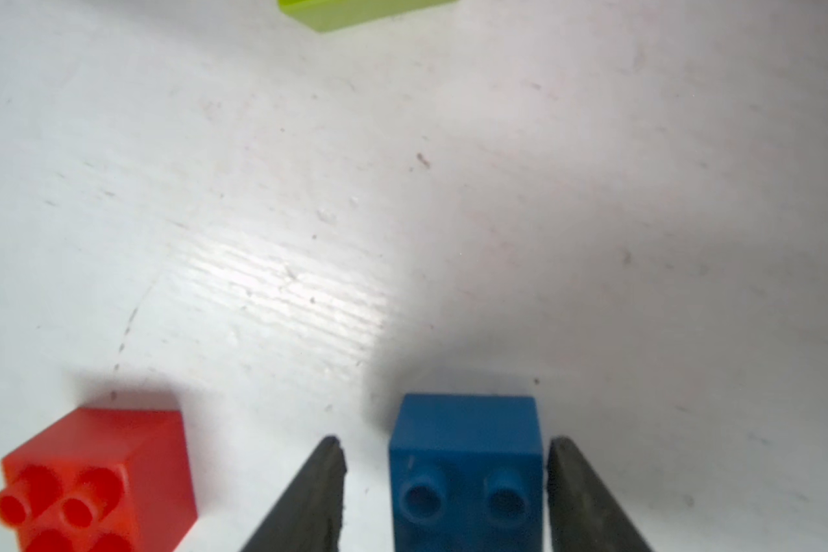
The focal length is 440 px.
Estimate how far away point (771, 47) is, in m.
0.089
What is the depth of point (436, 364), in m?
0.107
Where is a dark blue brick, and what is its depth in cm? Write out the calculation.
Position in the image: (463, 447)
Edge pixels: (392, 497), (542, 497)
Span in pixels = 542 - 392 = 150 px
True span ≈ 3.0 cm
Depth = focal length * true span / span in pixels = 440 * 3.0 / 150 = 8.8 cm
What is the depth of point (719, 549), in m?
0.108
